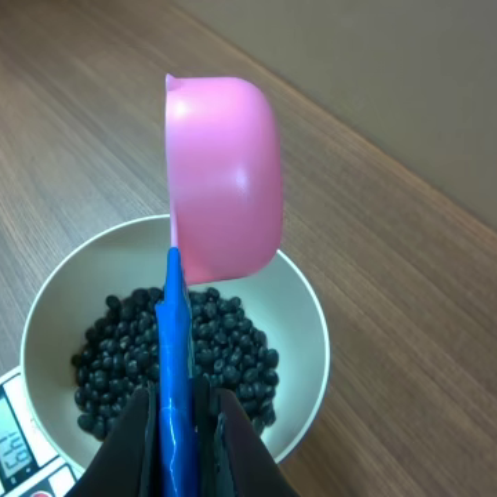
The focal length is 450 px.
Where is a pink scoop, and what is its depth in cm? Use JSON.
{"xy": [221, 131], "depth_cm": 12.0}
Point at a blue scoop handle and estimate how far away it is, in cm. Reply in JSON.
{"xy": [181, 418], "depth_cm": 7.8}
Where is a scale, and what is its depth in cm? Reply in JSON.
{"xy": [13, 467], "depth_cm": 28.4}
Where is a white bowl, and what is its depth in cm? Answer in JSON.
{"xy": [116, 264], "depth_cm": 30.5}
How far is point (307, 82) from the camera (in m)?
0.535
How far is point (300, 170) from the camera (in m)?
0.465
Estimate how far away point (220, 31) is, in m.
0.630
